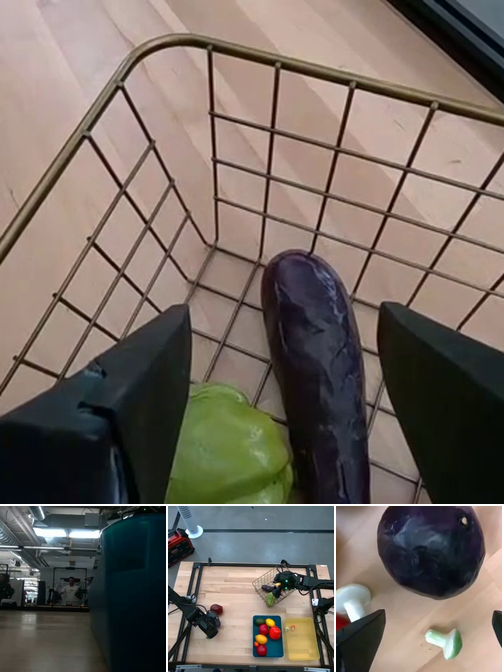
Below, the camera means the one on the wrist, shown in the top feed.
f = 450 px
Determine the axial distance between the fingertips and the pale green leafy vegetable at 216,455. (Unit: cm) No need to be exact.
4 centimetres

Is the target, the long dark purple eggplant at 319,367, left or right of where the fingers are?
right

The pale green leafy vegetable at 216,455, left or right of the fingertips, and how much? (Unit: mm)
18 millimetres left

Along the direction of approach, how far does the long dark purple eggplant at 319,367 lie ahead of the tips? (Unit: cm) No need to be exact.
6 centimetres

